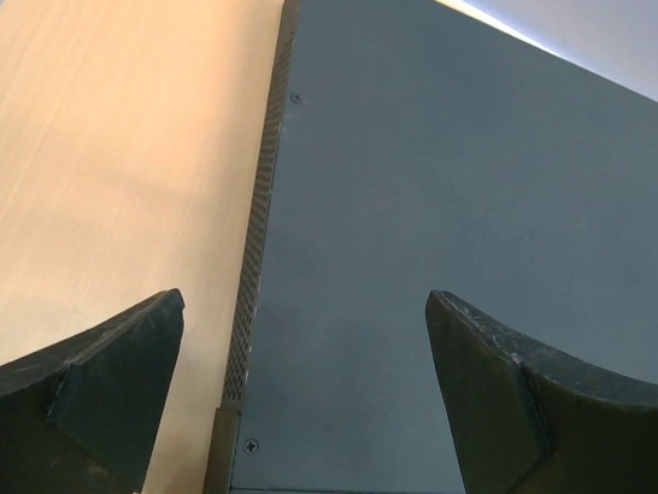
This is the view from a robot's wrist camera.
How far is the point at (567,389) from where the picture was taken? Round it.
around 7 centimetres
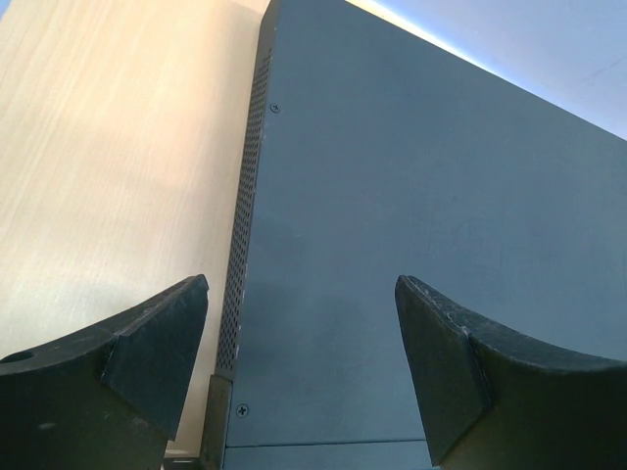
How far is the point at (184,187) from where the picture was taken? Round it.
around 22 centimetres
